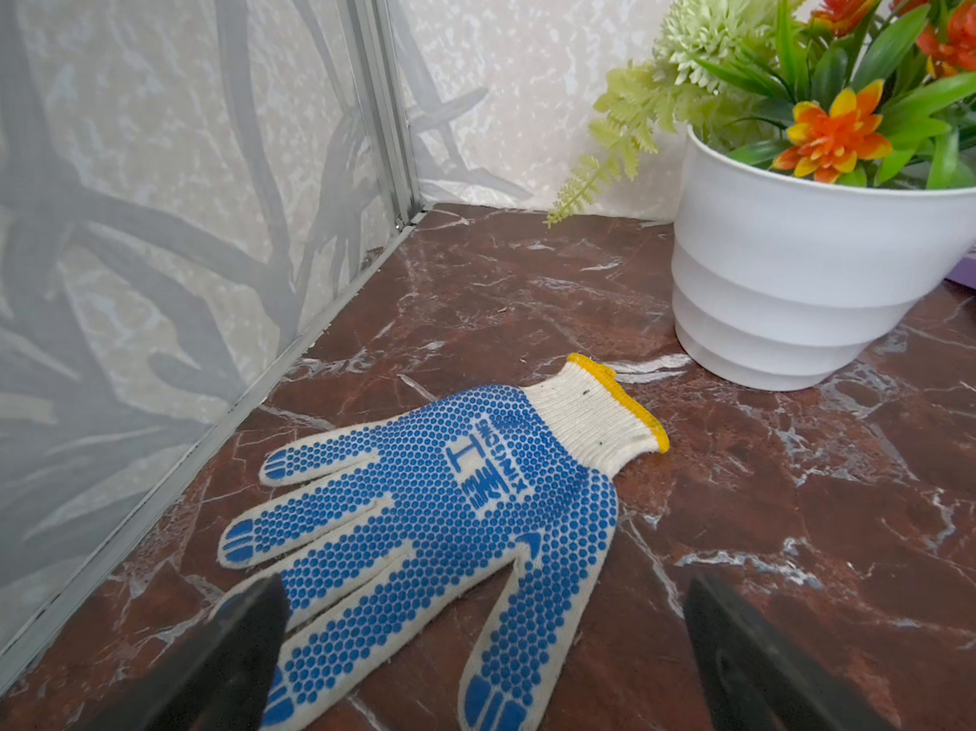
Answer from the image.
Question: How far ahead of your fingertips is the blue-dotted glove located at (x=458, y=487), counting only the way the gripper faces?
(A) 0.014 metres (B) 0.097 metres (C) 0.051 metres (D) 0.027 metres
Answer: (B) 0.097 metres

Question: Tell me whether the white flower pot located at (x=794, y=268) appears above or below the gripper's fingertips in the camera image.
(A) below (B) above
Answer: (B) above

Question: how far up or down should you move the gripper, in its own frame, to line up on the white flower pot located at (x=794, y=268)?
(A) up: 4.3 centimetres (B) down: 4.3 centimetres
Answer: (A) up: 4.3 centimetres

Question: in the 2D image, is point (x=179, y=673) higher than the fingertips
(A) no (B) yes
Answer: (A) no

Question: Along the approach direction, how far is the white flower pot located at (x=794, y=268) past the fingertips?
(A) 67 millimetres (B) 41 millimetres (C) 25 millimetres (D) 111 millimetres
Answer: (D) 111 millimetres

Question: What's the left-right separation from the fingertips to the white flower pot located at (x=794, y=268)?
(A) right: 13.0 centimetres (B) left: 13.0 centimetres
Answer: (A) right: 13.0 centimetres

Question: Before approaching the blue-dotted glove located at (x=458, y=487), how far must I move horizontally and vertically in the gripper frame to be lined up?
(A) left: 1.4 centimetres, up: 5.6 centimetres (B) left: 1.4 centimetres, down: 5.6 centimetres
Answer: (B) left: 1.4 centimetres, down: 5.6 centimetres

